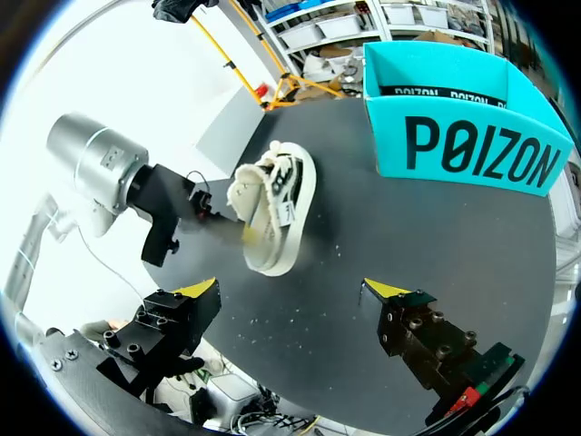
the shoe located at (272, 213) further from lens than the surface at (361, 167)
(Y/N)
N.

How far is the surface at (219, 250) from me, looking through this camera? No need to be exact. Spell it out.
Forty centimetres.

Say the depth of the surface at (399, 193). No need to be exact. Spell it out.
Twenty-seven centimetres.

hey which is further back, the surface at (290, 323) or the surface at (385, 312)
The surface at (290, 323).

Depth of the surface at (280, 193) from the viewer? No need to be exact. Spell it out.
Thirty centimetres.

